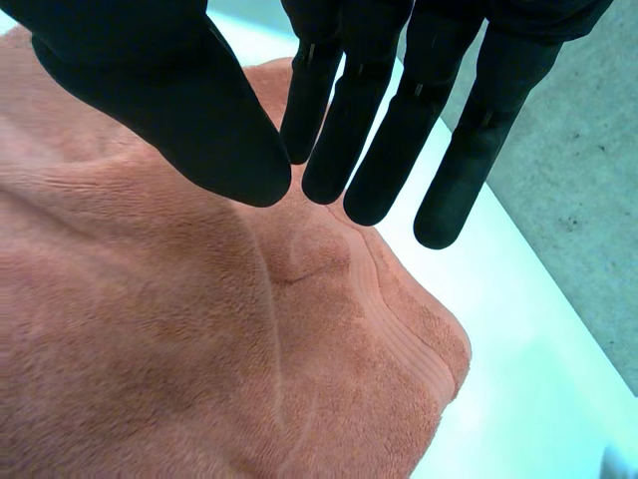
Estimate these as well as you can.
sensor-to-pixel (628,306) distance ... 59.0cm
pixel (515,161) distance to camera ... 67.3cm
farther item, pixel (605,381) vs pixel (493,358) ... pixel (605,381)
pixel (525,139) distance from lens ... 65.8cm
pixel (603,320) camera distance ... 61.5cm
